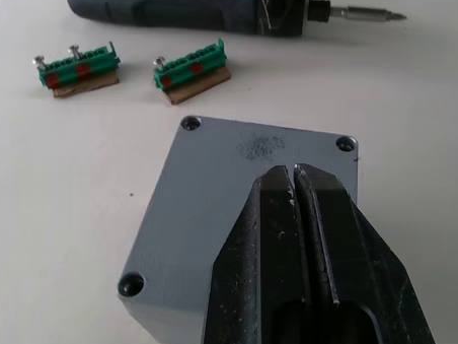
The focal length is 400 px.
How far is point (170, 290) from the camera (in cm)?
11.9
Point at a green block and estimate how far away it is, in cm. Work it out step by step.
Position in the image: (181, 71)
Edges: (155, 82), (223, 51)
Size in the image = √((223 − 155)² + (82 − 51)²) = 75 px
True size ≈ 4.7 cm
Depth = focal length × true size / size in the image = 400 × 4.7 / 75 = 25.1 cm
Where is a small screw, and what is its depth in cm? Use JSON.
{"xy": [40, 61], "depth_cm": 23.8}
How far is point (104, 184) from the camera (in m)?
0.21
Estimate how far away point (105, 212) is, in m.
0.20
